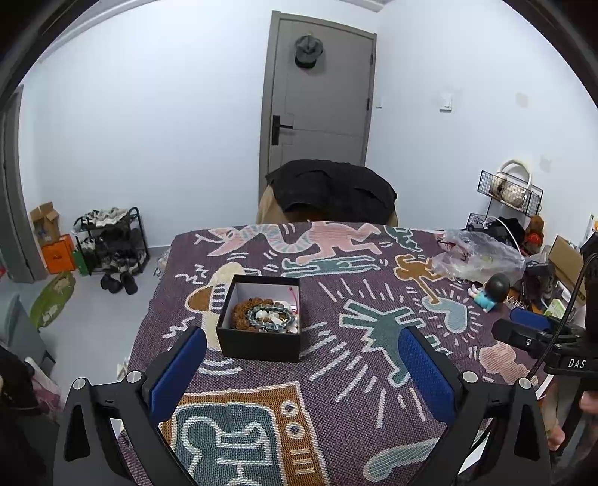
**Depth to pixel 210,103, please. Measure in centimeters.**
Approx. 128.1 cm

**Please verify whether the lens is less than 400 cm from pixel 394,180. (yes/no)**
Yes

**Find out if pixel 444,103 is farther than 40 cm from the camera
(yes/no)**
Yes

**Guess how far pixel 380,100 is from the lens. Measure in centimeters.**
Approx. 140.4 cm

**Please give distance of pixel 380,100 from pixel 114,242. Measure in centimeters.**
Approx. 237.2 cm

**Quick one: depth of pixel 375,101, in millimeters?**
Approx. 1471 mm

